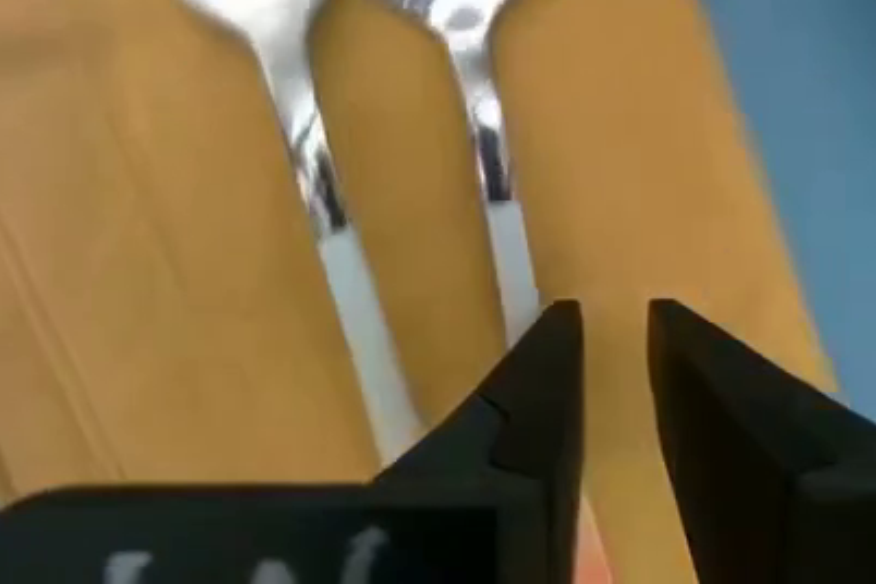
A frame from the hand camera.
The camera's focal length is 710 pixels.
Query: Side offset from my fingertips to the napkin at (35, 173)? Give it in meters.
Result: left 0.082m
